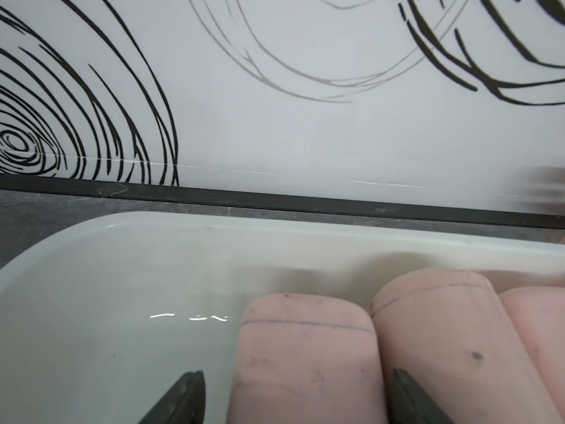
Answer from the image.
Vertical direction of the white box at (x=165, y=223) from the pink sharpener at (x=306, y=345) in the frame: up
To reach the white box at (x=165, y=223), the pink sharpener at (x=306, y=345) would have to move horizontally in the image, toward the left.
